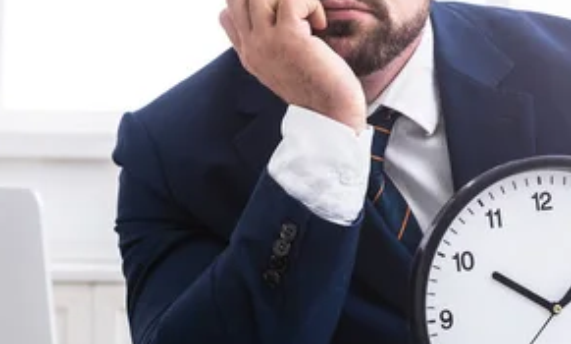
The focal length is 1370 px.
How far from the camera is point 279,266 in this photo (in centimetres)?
136

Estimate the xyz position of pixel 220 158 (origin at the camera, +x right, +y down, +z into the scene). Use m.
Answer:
(-0.08, -0.02, 1.67)

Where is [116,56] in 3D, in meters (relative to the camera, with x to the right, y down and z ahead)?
(-0.39, -0.27, 3.22)

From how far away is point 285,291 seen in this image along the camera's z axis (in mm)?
1366

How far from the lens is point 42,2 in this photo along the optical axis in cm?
323

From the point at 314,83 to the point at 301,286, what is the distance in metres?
0.21

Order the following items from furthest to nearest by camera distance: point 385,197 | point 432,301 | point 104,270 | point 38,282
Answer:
point 104,270 → point 385,197 → point 432,301 → point 38,282

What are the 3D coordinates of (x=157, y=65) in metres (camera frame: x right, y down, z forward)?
(-0.30, -0.25, 3.22)

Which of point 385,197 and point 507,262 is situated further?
point 385,197

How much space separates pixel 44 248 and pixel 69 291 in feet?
6.34

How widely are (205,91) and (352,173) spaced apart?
461 mm

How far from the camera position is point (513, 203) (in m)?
1.30

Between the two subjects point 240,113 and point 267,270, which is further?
point 240,113

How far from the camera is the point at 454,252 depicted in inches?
50.6

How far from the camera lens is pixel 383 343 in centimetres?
165

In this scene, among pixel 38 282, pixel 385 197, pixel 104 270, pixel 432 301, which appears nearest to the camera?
pixel 38 282

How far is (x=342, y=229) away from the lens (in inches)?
52.8

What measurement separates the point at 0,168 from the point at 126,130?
4.40ft

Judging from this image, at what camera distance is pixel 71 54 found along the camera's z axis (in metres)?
3.24

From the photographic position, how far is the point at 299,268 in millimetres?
1349

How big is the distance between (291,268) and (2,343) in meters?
0.38

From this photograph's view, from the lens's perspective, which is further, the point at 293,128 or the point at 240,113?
the point at 240,113

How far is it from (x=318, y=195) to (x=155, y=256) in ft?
1.28
